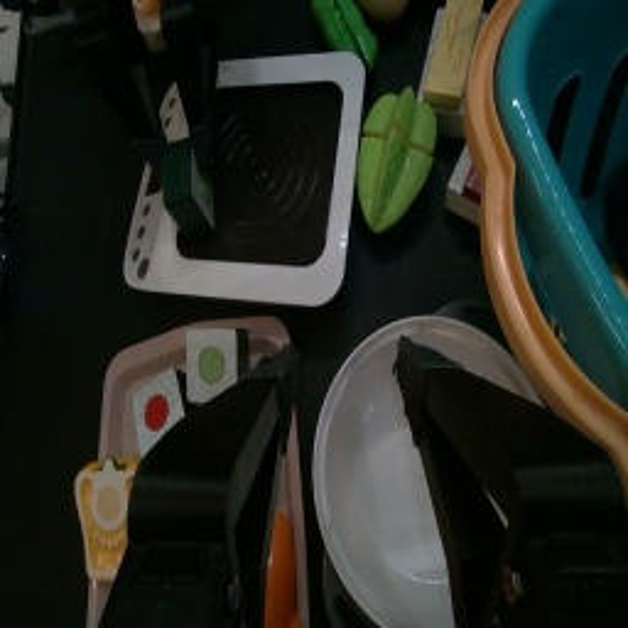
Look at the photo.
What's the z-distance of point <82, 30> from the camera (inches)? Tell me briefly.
In camera coordinates, point <82, 30> has a depth of 7.7 in.
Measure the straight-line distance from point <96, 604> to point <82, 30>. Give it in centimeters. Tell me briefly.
Taking depth into account, point <96, 604> and point <82, 30> are 30.2 cm apart.
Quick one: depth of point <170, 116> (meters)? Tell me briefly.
The z-distance from the camera to point <170, 116> is 0.357 m.
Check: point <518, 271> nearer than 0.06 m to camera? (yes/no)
No
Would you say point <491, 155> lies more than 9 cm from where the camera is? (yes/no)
Yes
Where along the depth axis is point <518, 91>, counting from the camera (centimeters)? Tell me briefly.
Measured from the camera, point <518, 91> is 15.9 cm away.
